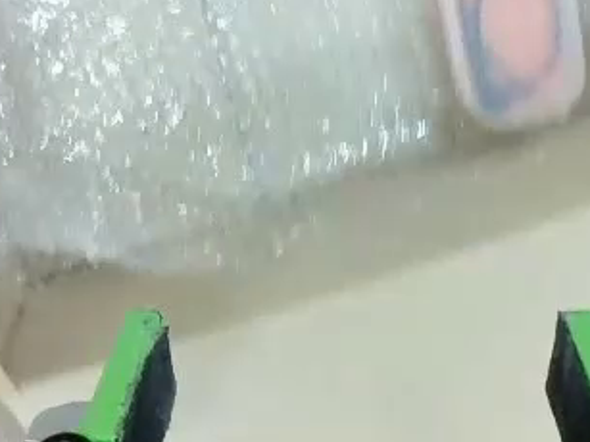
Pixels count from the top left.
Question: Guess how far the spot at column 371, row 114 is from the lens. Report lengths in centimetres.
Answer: 31.4 centimetres

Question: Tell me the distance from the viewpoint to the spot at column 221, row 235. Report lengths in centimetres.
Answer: 31.5 centimetres

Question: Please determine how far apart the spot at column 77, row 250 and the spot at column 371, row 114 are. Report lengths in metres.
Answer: 0.156 metres

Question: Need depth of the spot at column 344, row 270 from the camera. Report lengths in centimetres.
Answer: 25.9 centimetres

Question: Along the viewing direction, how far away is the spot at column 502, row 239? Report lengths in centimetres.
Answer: 24.7 centimetres

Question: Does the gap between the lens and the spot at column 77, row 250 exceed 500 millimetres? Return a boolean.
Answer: False

